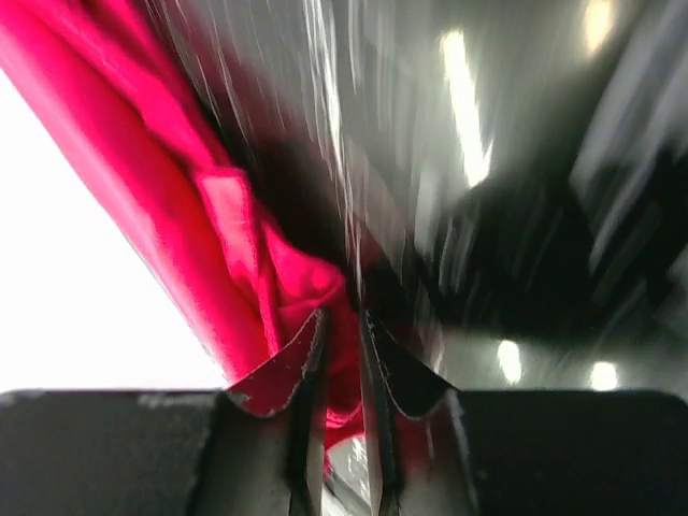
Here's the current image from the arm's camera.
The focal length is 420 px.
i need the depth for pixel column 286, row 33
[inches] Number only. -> 3.8
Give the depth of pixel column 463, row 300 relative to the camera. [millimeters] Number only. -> 107
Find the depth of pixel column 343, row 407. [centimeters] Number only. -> 13.8
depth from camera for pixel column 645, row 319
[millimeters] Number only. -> 71
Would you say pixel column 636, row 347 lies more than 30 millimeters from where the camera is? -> Yes
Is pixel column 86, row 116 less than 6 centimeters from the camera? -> No
